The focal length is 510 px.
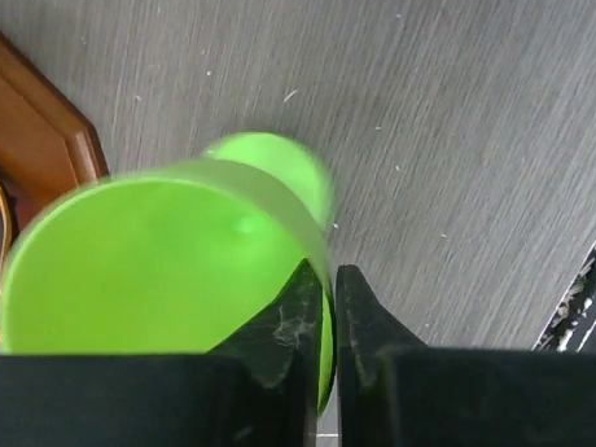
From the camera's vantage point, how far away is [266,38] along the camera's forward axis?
272 mm

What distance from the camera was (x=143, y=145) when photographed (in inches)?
12.60

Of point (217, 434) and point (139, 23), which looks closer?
point (217, 434)

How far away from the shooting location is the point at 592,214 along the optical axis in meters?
0.239

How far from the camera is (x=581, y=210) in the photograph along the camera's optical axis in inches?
9.48

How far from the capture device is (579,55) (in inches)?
8.73

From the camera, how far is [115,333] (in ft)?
0.534

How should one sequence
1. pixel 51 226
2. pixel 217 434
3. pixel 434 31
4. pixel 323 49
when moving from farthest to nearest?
1. pixel 323 49
2. pixel 434 31
3. pixel 51 226
4. pixel 217 434

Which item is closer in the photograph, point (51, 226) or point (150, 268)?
point (51, 226)

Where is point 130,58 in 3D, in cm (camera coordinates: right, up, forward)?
(-9.9, 9.8, 30.5)

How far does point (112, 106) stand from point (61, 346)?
0.209 m

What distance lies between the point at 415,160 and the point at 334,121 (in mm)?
48

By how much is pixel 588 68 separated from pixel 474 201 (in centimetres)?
8.2

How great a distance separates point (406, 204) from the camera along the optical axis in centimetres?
27.2

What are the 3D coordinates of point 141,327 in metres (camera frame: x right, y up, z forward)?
(-0.051, -0.034, 0.170)

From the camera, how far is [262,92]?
11.11 inches

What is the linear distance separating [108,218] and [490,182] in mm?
183

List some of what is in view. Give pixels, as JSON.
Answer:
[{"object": "bright green wine glass", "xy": [140, 275]}]
